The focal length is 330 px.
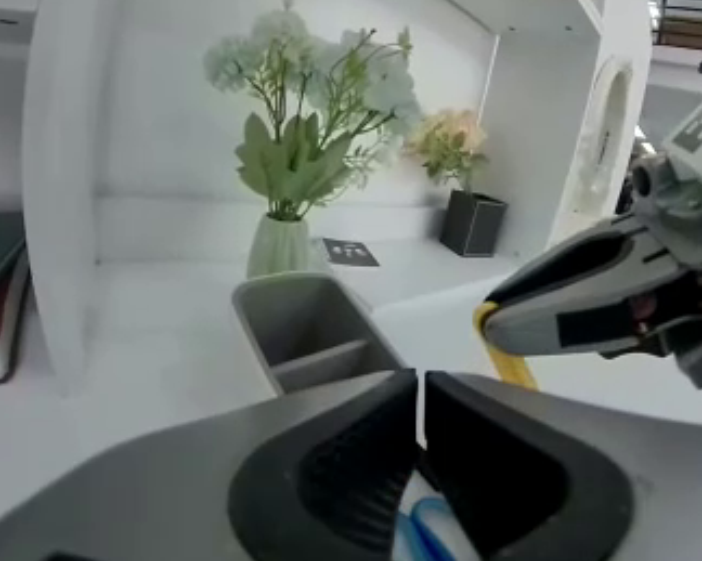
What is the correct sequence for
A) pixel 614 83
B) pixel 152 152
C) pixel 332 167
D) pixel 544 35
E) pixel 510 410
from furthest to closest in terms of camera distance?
pixel 614 83 → pixel 544 35 → pixel 152 152 → pixel 332 167 → pixel 510 410

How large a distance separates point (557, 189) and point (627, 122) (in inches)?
57.03

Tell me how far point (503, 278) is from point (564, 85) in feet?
1.323

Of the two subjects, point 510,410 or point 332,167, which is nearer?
point 510,410

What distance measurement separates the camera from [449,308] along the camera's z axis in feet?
1.484

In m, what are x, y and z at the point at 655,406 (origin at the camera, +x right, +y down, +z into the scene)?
(0.346, 0.172, 0.287)

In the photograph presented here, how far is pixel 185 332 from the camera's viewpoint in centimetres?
32.2

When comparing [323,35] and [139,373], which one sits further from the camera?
[323,35]

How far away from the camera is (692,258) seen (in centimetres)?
8.5

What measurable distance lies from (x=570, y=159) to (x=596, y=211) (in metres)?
1.052

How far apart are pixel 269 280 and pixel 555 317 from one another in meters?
0.195

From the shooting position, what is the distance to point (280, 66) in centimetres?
19.8

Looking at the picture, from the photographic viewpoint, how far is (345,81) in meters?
0.193

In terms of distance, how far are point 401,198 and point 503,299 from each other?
480 millimetres

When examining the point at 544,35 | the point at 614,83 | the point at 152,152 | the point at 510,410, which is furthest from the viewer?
the point at 614,83

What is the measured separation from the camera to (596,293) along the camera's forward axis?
0.393 ft

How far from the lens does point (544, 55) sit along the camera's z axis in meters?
0.476

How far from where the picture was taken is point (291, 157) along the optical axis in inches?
9.33

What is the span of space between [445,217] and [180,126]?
532 mm

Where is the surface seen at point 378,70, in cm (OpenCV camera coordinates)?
(1.3, -13.7, 18.6)

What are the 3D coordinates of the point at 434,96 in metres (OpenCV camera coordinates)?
(0.154, -0.358, 0.554)

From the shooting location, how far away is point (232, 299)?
0.761 feet

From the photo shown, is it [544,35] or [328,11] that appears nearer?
[328,11]
